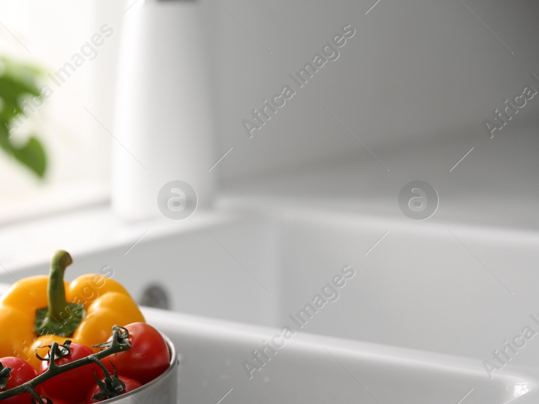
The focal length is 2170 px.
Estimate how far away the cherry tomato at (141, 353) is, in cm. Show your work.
Endpoints: (123, 327), (170, 358)
Real span ≈ 3.1 cm
Span in the image = sqrt((170 - 123)^2 + (358 - 327)^2) = 56 px
Depth = focal length * real span / span in the image = 2170 * 3.1 / 56 = 120.1 cm
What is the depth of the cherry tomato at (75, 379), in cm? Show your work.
Endpoints: (68, 339), (69, 403)
Real span ≈ 3.5 cm
Span in the image = sqrt((69 - 68)^2 + (403 - 339)^2) = 64 px
Depth = focal length * real span / span in the image = 2170 * 3.5 / 64 = 118.7 cm
